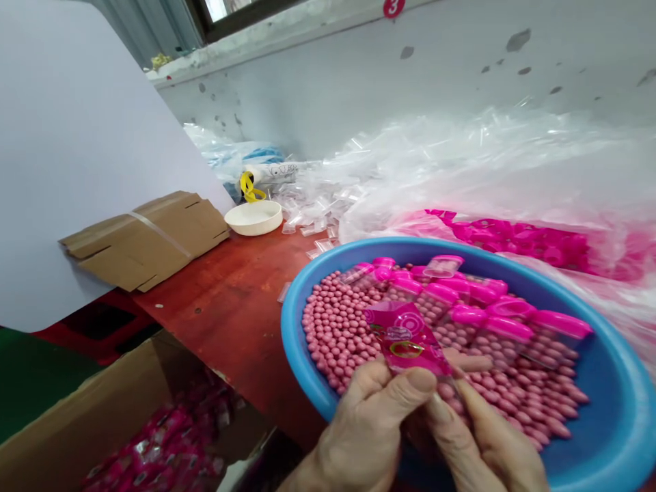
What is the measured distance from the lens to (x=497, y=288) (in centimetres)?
31.4

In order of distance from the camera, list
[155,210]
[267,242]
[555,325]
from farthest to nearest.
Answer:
1. [267,242]
2. [155,210]
3. [555,325]

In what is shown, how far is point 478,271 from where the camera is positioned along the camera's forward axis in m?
0.34

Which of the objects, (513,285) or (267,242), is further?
(267,242)

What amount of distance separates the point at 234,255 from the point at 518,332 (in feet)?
1.73

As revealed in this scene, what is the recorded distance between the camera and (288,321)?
26.4 cm

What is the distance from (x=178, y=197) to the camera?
17.40 inches

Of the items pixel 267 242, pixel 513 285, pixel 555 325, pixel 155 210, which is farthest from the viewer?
pixel 267 242

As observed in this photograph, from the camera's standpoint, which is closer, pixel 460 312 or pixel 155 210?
pixel 460 312

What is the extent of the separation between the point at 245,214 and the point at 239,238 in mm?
111

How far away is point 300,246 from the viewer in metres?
0.54

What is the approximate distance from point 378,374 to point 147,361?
1.961 feet

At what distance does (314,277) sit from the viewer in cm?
33.0

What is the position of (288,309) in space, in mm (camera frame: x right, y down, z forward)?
(-52, 109, 276)

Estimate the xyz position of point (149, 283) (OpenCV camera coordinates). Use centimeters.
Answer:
(-40.0, 11.1, 42.8)

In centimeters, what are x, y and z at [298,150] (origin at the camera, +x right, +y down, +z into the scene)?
(-12.8, -53.7, 89.7)

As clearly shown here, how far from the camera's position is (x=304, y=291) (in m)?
0.31

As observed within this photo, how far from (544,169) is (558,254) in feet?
0.67

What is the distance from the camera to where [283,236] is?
580mm

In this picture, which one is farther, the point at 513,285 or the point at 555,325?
the point at 513,285

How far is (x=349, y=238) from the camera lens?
460mm

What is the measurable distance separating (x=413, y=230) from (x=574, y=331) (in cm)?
23.1

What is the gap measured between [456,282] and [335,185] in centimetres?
42.9
